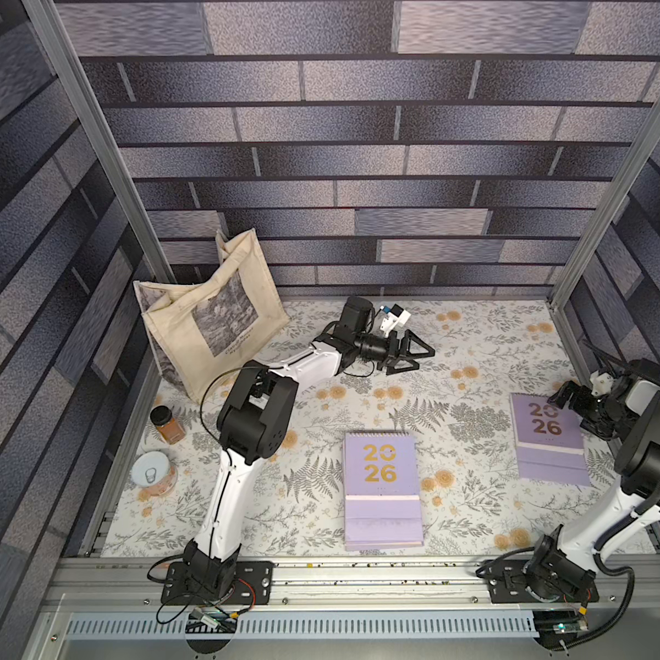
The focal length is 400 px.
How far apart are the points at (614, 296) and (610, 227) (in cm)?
18.3
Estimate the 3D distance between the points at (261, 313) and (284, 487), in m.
0.456
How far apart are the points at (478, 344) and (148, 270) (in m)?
0.956
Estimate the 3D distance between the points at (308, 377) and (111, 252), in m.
0.622
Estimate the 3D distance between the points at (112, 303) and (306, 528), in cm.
68.2
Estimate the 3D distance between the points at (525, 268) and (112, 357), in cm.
115.0
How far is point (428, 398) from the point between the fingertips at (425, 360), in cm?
15.6
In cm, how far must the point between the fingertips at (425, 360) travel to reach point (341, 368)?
21.0
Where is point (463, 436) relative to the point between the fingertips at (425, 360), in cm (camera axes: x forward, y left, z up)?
4.9, -10.0, -18.5
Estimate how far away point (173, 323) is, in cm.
85.6
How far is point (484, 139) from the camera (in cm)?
90.8
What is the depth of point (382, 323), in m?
0.909
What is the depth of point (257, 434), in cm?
58.7
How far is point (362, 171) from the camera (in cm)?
96.9
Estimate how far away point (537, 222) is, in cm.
108.2
